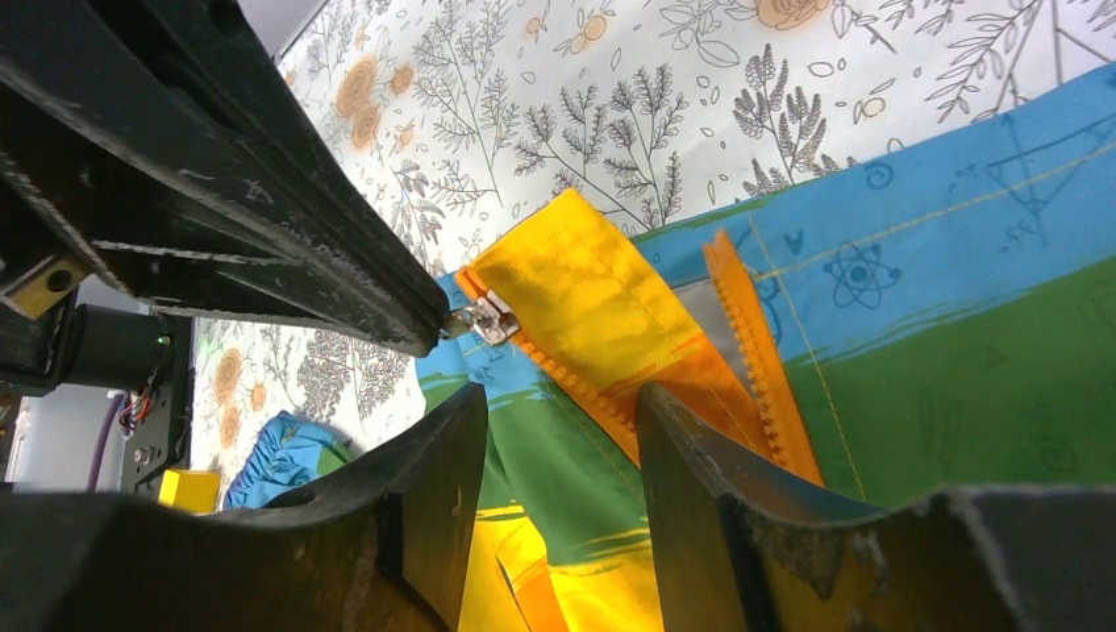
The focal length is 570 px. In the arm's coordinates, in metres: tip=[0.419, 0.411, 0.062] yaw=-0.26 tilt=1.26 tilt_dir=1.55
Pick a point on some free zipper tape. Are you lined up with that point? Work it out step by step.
Free zipper tape: at (757, 342)
Going straight down, the gripper lands at: (560, 392)
Offset right in the image ≈ 0.041 m
Offset up in the image ≈ 0.015 m
Image right, in the arm's axes = (cos(yaw), sin(yaw)) = (cos(-0.26), sin(-0.26)) = (0.966, -0.257)
Image up, in the arm's axes = (-sin(yaw), cos(yaw)) = (0.257, 0.966)
Move = offset right * image right + offset up * image up = 0.041 * (0.966, -0.257) + 0.015 * (0.257, 0.966) = (0.043, 0.004) m
Target = tip + move = (0.419, 0.411) + (0.043, 0.004) = (0.462, 0.415) m
Length of the move = sqrt(0.043^2 + 0.004^2) = 0.043 m
Lined up (within 0.02 m)? 0.043 >= 0.02, so no
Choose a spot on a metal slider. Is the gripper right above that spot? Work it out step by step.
Metal slider: at (490, 316)
Going straight down, the gripper lands at: (560, 392)
Offset right in the image ≈ 0.000 m
Offset up in the image ≈ 0.013 m
Image right, in the arm's axes = (cos(yaw), sin(yaw)) = (cos(-0.26), sin(-0.26)) = (0.966, -0.257)
Image up, in the arm's axes = (-sin(yaw), cos(yaw)) = (0.257, 0.966)
Move = offset right * image right + offset up * image up = 0.000 * (0.966, -0.257) + 0.013 * (0.257, 0.966) = (0.003, 0.013) m
Target = tip + move = (0.419, 0.411) + (0.003, 0.013) = (0.422, 0.424) m
Length of the move = sqrt(0.003^2 + 0.013^2) = 0.013 m
Lined up (within 0.02 m)? 0.013 < 0.02, so yes
